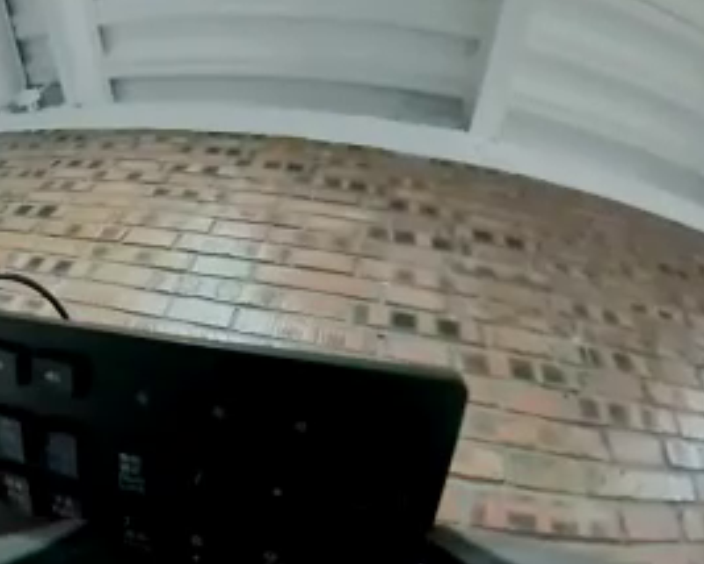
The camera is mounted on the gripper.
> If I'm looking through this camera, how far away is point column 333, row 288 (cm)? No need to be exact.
approx. 72 centimeters
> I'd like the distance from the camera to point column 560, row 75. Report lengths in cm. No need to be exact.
approx. 139 centimeters
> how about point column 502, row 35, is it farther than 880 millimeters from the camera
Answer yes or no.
yes
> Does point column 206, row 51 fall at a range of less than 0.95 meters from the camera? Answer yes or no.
no
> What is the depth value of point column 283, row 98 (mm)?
approx. 1542 millimeters
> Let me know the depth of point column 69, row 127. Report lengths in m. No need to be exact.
approx. 1.15 meters
